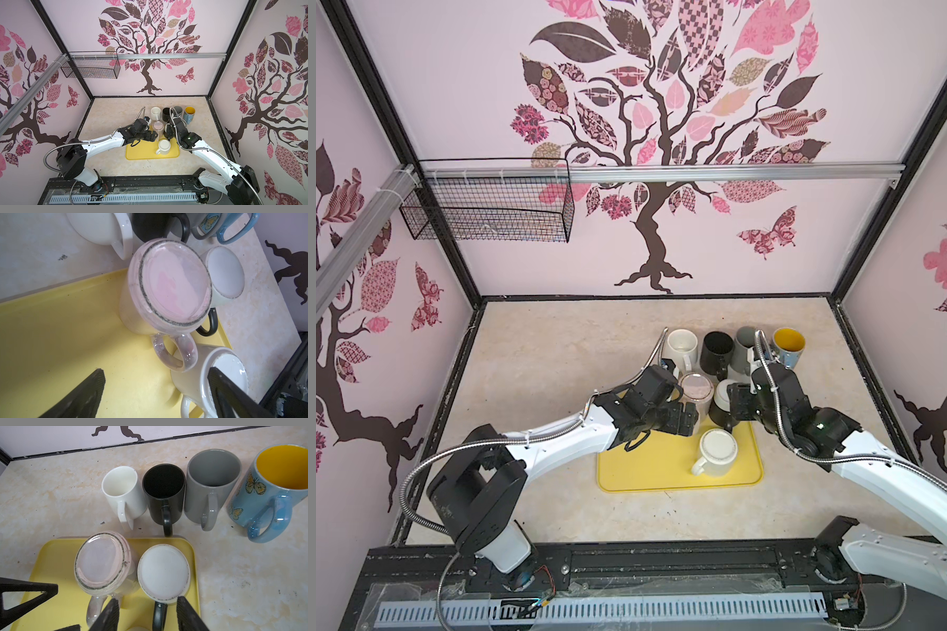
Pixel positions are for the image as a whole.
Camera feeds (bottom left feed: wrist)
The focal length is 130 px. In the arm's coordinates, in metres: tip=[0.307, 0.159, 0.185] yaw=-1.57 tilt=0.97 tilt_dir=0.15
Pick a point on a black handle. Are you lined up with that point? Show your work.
Black handle: pixel (159, 618)
Spot straight below the gripper: (158, 603)
Gap right in the image ~ -0.004 m
Gap up in the image ~ -0.018 m
Image right, in the arm's axes = (cos(yaw), sin(yaw)) = (cos(-1.57), sin(-1.57)) = (0.001, -1.000)
Image up, in the arm's axes = (-sin(yaw), cos(yaw)) = (1.000, 0.001)
Move = gap right * image right + gap up * image up = -0.004 * (0.001, -1.000) + (-0.018) * (1.000, 0.001) = (-0.018, 0.004) m
Target = tip + move = (0.307, 0.159) + (-0.018, 0.004) = (0.289, 0.163) m
Length of the move = sqrt((-0.018)**2 + 0.004**2) = 0.018 m
Lined up (within 0.02 m)? 0.018 < 0.02, so yes
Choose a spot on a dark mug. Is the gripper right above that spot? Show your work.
Dark mug: pixel (164, 504)
Spot straight below the gripper: (158, 603)
Gap right in the image ~ 0.016 m
Gap up in the image ~ 0.148 m
Image right, in the arm's axes = (cos(yaw), sin(yaw)) = (cos(-1.57), sin(-1.57)) = (0.001, -1.000)
Image up, in the arm's axes = (-sin(yaw), cos(yaw)) = (1.000, 0.001)
Move = gap right * image right + gap up * image up = 0.016 * (0.001, -1.000) + 0.148 * (1.000, 0.001) = (0.148, -0.016) m
Target = tip + move = (0.307, 0.159) + (0.148, -0.016) = (0.455, 0.143) m
Length of the move = sqrt(0.148**2 + (-0.016)**2) = 0.149 m
Lined up (within 0.02 m)? 0.149 >= 0.02, so no
